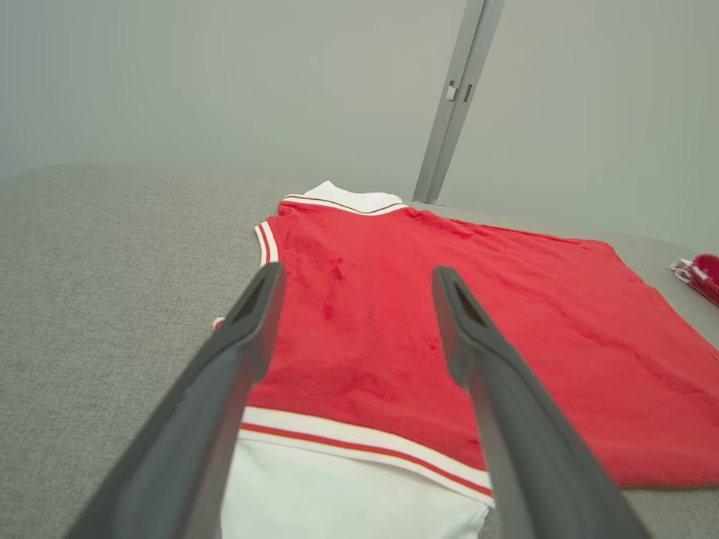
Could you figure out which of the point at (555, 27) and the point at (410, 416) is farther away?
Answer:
The point at (555, 27).
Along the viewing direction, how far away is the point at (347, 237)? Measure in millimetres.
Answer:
358 millimeters.
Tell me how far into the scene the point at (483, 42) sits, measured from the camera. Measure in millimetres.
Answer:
670 millimeters.
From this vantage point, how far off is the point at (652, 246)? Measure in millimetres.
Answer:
556 millimeters.
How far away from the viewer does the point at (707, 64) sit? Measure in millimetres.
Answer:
730 millimeters.
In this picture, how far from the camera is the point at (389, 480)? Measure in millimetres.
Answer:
193 millimeters.
